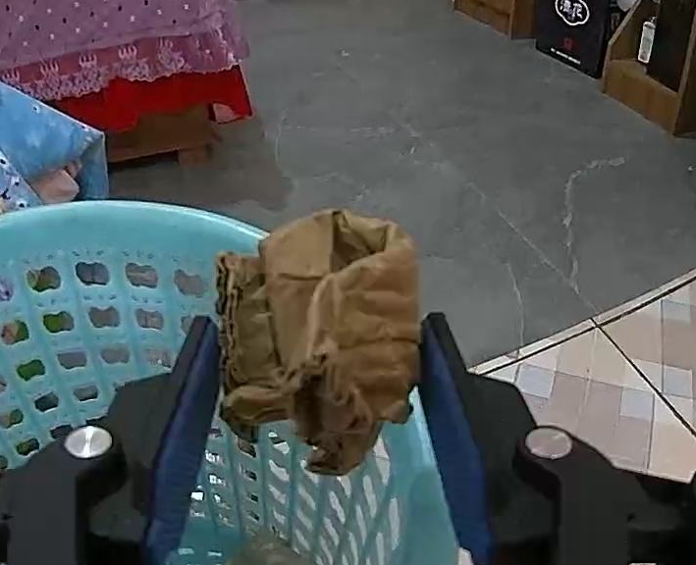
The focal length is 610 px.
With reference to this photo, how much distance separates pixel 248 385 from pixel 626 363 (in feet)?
2.73

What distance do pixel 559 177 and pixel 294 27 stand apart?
1.14 meters

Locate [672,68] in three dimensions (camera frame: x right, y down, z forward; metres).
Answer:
(0.829, -0.500, 1.296)

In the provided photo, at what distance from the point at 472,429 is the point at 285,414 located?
0.04 metres

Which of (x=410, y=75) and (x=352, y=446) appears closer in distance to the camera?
(x=352, y=446)

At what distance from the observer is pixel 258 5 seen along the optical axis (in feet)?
6.99

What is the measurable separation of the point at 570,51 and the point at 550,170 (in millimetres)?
672

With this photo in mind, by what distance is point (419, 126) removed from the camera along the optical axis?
4.471ft

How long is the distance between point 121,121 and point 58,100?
128 mm

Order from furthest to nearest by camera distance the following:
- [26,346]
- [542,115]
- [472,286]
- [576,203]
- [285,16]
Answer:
[285,16] → [542,115] → [576,203] → [472,286] → [26,346]

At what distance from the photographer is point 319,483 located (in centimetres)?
25.3

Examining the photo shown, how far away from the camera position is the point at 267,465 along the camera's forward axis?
11.24 inches

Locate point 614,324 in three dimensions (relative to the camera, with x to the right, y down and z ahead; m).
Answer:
(0.412, 0.077, 0.880)

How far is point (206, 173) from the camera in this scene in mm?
1206

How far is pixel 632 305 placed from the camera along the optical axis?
909mm

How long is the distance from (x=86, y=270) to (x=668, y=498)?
0.781 ft

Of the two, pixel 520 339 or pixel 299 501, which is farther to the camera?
pixel 520 339

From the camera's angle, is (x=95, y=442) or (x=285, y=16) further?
(x=285, y=16)

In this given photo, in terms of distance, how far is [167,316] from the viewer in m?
0.26

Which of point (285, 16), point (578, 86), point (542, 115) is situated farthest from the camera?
point (285, 16)

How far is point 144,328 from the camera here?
26.4 centimetres

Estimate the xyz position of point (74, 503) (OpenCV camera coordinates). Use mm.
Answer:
(-33, 29, 66)

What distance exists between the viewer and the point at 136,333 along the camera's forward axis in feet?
0.87
